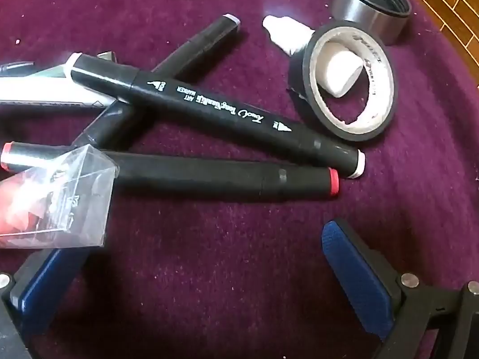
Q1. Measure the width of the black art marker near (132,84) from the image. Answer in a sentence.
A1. The width across the black art marker near (132,84) works out to 0.014 m.

